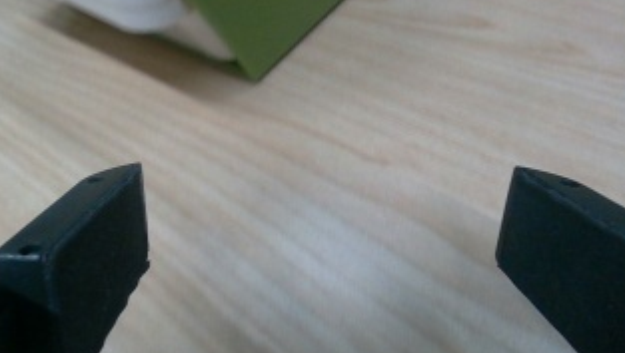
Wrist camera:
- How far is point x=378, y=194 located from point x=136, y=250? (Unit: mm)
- about 84 millimeters
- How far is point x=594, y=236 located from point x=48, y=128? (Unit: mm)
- about 181 millimeters
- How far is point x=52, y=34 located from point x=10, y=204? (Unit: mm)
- about 104 millimeters
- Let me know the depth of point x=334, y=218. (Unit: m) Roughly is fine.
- about 0.14 meters
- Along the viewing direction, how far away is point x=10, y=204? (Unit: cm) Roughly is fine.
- about 15 centimeters
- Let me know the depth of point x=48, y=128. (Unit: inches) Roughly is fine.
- about 7 inches
